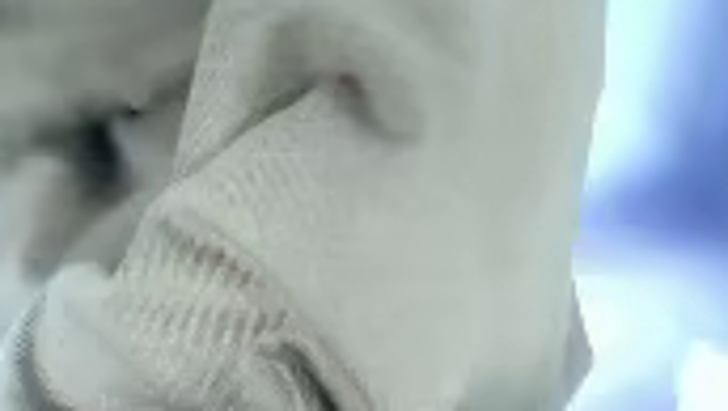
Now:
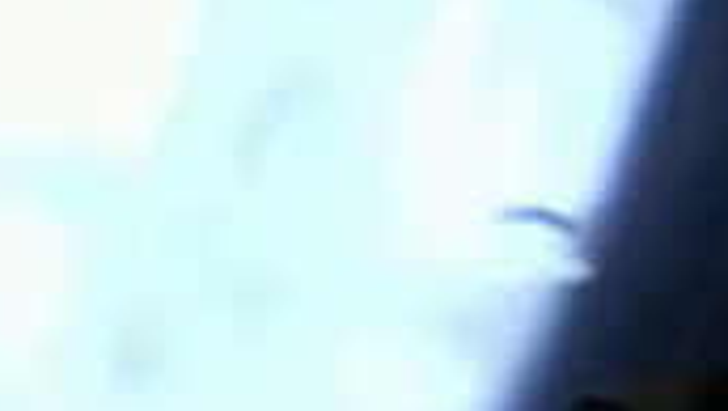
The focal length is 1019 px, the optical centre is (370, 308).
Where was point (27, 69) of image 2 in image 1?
out of view
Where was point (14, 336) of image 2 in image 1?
out of view
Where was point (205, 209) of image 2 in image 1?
out of view
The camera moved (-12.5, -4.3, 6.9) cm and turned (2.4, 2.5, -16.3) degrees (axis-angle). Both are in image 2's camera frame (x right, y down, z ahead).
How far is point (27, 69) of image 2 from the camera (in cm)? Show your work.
Match in image 1: out of view, so can't triangulate
Depth by eye: about 23.0 cm
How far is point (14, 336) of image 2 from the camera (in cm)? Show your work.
Match in image 1: out of view, so can't triangulate
Depth by eye: about 23.9 cm
